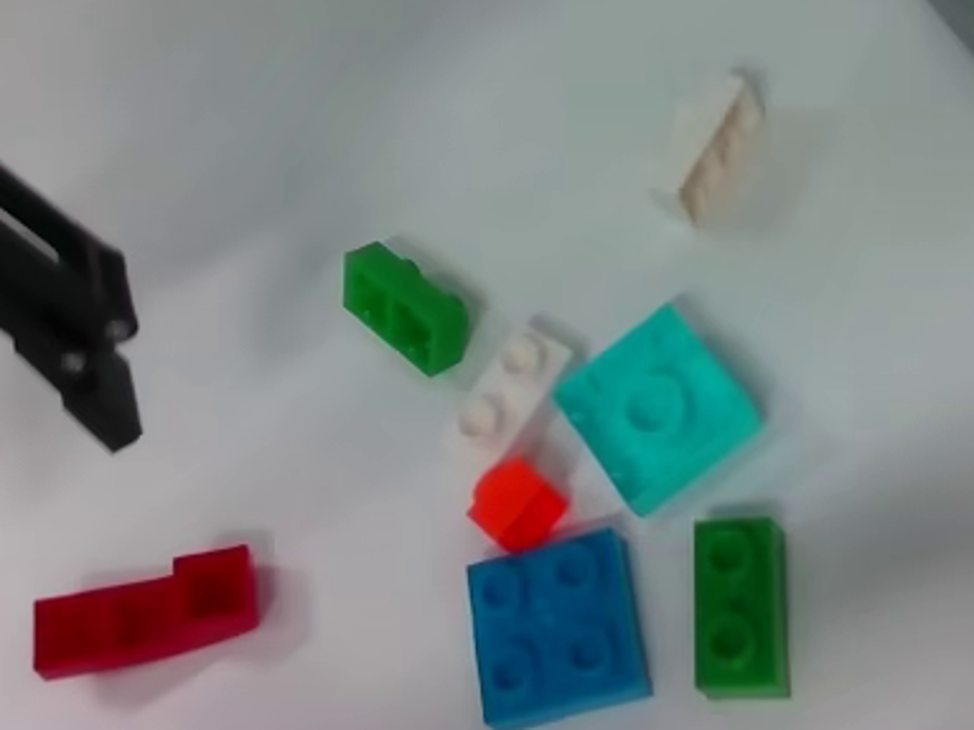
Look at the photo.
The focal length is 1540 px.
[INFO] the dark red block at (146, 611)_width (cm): 1.7
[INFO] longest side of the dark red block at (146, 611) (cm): 4.9
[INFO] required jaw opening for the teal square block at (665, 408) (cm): 3.3
